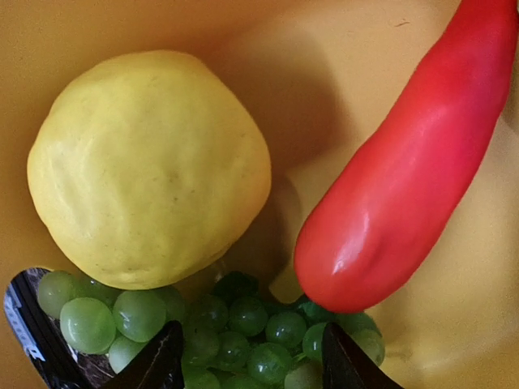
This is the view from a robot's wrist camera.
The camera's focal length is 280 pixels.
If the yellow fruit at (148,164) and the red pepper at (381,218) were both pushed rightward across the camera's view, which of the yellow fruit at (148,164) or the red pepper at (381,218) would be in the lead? the red pepper
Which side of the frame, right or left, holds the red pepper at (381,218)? right
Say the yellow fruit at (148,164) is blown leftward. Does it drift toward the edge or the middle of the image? the edge
